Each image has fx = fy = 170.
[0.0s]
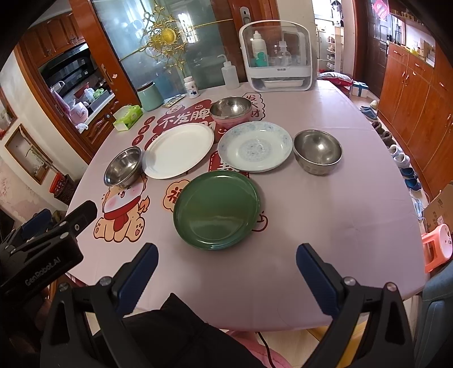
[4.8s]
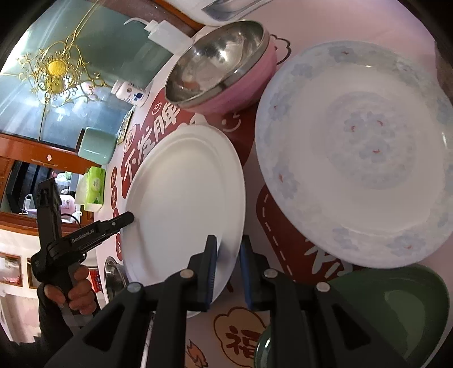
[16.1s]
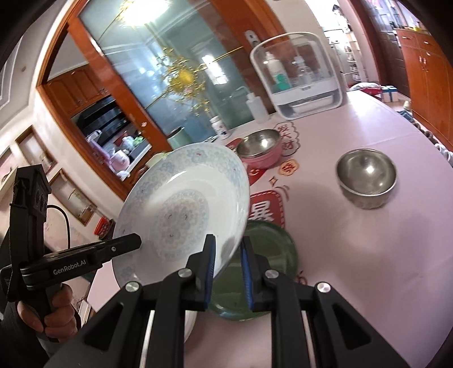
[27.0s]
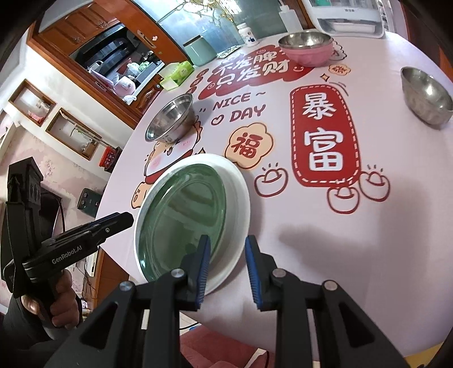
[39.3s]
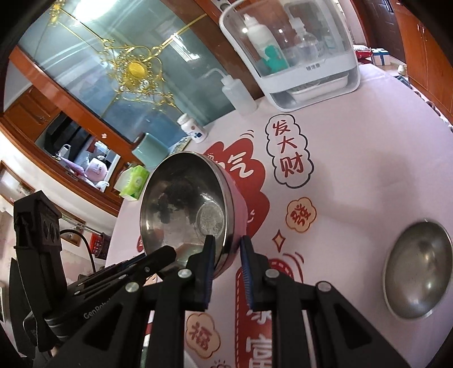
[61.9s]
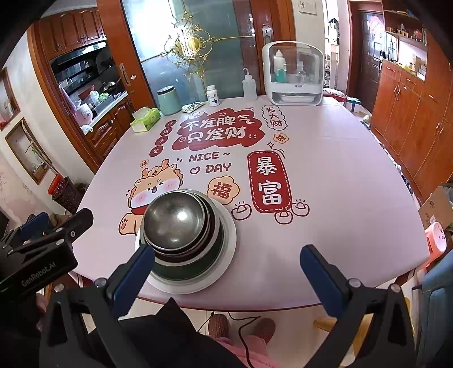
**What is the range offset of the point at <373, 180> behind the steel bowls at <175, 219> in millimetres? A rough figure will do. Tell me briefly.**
Roughly 80 mm farther from the camera.

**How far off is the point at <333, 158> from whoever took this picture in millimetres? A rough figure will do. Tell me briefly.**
I'd say 436 mm.

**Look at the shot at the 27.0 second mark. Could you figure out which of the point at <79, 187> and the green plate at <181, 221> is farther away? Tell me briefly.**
The farther one is the point at <79, 187>.

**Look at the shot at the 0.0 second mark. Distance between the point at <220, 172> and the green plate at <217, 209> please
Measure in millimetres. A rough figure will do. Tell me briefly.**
Estimated: 84 mm.

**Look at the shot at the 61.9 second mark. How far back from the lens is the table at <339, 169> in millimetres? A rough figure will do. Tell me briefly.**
The depth is 406 mm.

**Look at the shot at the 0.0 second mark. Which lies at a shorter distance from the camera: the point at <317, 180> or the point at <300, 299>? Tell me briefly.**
The point at <300, 299>, I think.

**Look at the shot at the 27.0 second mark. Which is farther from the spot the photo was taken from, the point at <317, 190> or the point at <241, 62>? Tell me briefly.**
The point at <241, 62>.

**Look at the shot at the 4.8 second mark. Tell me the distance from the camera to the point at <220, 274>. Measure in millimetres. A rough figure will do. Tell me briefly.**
Depth: 113 mm.

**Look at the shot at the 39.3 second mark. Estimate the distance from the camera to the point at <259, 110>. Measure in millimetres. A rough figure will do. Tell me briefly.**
It's about 450 mm away.

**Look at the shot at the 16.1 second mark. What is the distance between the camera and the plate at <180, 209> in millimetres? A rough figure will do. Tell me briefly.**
Roughly 181 mm from the viewpoint.

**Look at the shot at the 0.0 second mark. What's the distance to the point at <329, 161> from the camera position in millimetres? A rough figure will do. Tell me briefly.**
It's about 313 mm away.

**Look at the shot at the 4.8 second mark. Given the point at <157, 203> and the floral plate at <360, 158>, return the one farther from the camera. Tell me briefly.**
The point at <157, 203> is farther.

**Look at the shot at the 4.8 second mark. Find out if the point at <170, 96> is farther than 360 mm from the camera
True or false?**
false

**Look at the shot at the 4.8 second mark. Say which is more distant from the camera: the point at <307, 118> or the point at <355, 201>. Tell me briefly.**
The point at <307, 118> is further.

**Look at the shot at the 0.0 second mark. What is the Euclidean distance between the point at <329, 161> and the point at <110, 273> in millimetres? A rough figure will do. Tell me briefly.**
I'd say 564 mm.

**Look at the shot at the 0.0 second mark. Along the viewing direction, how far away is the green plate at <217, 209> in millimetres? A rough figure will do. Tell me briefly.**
Its depth is about 345 mm.

